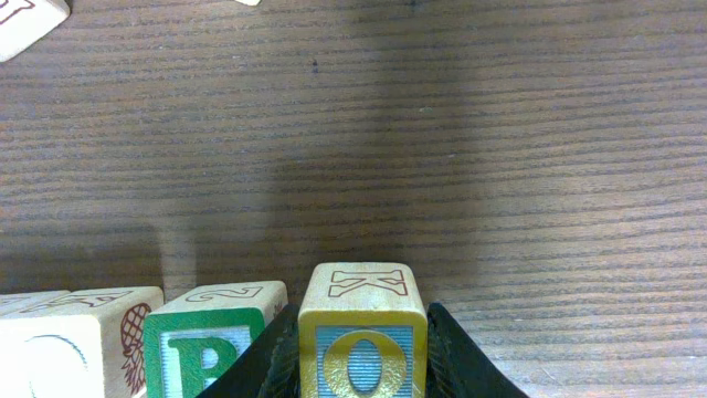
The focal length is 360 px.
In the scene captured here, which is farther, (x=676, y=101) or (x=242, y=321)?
(x=676, y=101)

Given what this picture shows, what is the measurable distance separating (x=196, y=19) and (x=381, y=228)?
0.091 m

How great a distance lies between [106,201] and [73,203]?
1.1 centimetres

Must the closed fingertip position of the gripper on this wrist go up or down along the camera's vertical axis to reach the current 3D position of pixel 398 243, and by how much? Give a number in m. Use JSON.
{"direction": "up", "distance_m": 0.019}

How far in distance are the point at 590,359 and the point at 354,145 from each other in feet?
0.346

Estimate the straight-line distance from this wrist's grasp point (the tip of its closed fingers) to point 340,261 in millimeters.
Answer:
26

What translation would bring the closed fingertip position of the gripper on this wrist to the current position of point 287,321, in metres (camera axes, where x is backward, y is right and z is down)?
(0.011, -0.015, -0.005)

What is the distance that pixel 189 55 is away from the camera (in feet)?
0.381

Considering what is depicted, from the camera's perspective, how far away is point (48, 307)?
0.095m

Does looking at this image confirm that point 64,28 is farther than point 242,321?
Yes

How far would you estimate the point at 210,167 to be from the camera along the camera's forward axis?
0.116 meters

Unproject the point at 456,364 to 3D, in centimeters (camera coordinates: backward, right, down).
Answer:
(-6.6, 1.8, 3.0)

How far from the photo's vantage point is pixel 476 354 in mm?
68

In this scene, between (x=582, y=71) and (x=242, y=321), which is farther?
(x=582, y=71)

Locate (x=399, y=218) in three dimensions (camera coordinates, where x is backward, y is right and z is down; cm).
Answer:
(-11.7, 1.4, 0.6)

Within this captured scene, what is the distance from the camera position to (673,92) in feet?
0.385

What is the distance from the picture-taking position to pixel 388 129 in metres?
0.117

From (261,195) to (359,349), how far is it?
6.1cm

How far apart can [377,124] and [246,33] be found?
5.2 centimetres

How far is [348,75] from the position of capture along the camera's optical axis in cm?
11.7

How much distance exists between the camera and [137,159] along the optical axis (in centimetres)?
11.6

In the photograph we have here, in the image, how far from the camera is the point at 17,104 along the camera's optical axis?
0.116 metres

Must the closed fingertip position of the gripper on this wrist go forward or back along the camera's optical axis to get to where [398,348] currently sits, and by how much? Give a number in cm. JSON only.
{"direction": "back", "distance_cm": 1.8}

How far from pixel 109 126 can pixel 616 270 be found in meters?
0.173

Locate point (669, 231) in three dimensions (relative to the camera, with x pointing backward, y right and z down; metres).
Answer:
(-0.118, 0.104, 0.011)
